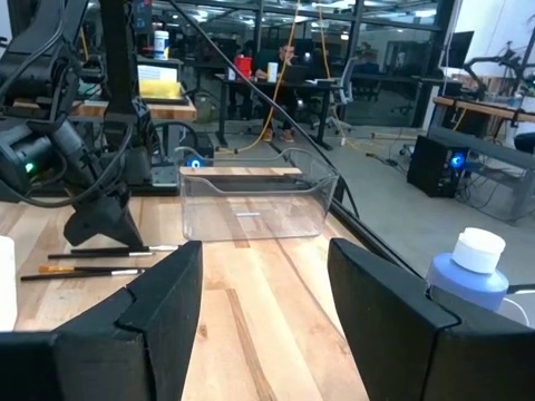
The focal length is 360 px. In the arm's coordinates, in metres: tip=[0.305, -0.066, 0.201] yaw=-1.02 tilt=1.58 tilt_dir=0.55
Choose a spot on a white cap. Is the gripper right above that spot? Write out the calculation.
White cap: pixel (479, 247)
Where the gripper would land: below the image
Gap right in the image ≈ 0.154 m
Gap up in the image ≈ 0.121 m
Image right, in the arm's axes = (cos(yaw), sin(yaw)) = (cos(-1.02), sin(-1.02)) = (0.523, -0.852)
Image up, in the arm's axes = (-sin(yaw), cos(yaw)) = (0.852, 0.523)
Move = gap right × image right + gap up × image up = 0.154 × (0.523, -0.852) + 0.121 × (0.852, 0.523) = (0.184, -0.068) m
New position = tip + move = (0.305, -0.066) + (0.184, -0.068) = (0.489, -0.134) m
Distance to move = √(0.184² + (-0.068)²) = 0.196 m
Lined up (within 0.02 m)? 0.196 ≥ 0.02, so no
